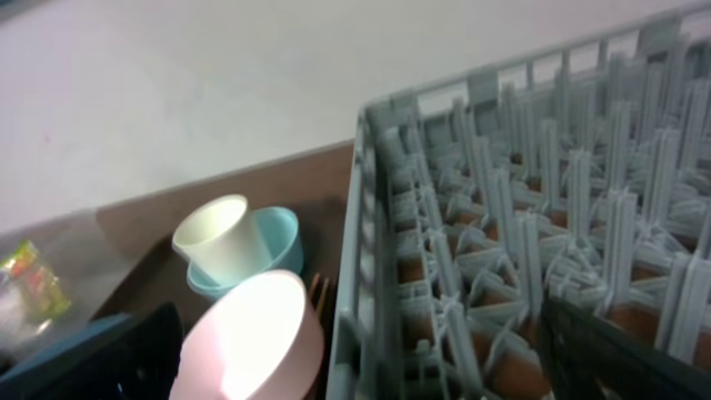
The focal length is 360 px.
Answer this for the image: the spot at x=60, y=261 closer to the camera than the spot at x=123, y=251? Yes.
Check whether the distance from the camera to the spot at x=144, y=139 exceeds 1300 mm. No.
Find the depth of the spot at x=290, y=377. Give it in millimeters. 223 mm.
Which would the camera see as farther away: the spot at x=232, y=317 or the spot at x=391, y=136? The spot at x=391, y=136.
